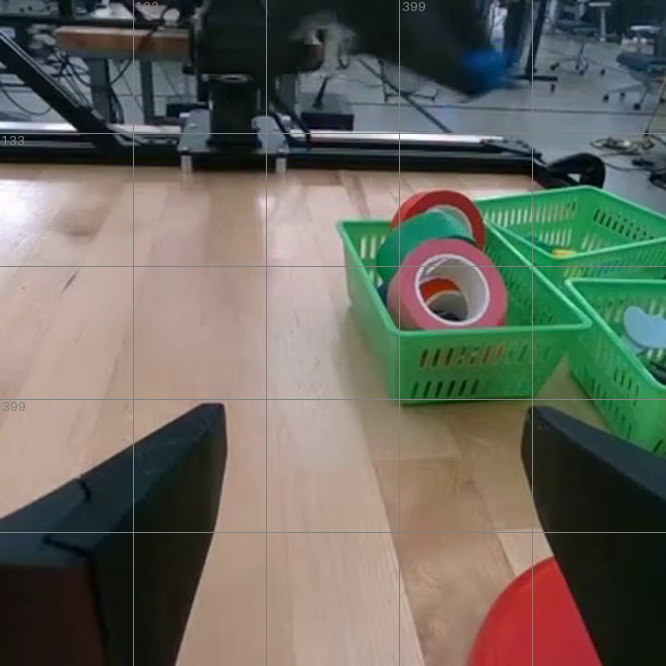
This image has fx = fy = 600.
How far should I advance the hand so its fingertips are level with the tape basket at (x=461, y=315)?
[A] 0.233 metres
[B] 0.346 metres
[A]
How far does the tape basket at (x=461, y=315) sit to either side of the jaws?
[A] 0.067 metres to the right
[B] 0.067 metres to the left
[A]
